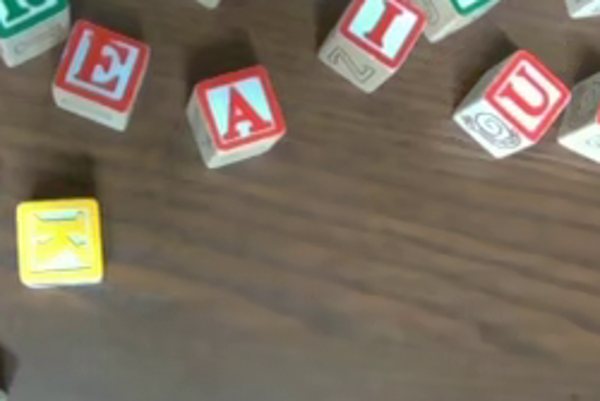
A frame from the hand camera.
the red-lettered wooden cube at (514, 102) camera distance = 32.4 cm
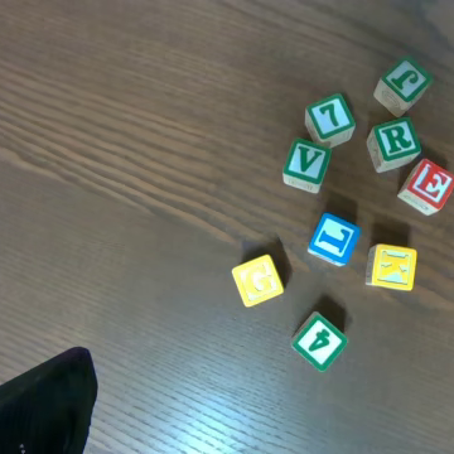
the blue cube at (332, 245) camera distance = 29.9 cm
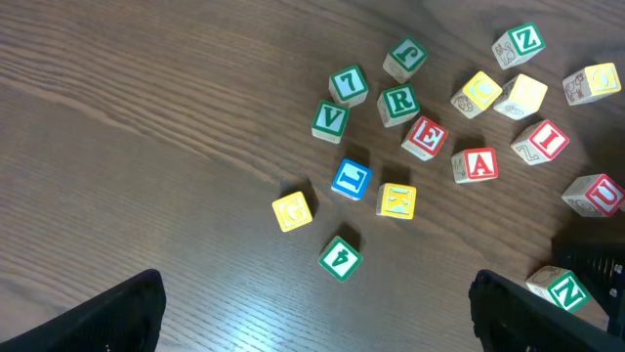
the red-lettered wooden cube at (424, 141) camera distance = 30.2 cm
